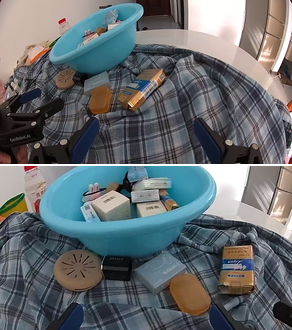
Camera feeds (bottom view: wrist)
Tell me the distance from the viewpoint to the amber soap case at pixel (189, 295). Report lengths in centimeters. 18.3
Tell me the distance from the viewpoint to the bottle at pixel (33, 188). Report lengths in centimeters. 29.1
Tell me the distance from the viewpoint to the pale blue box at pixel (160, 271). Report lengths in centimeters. 21.1
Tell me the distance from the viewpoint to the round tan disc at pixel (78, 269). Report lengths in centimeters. 21.3
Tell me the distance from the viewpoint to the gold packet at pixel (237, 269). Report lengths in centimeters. 19.3
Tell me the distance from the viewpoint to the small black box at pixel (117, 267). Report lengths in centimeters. 21.8
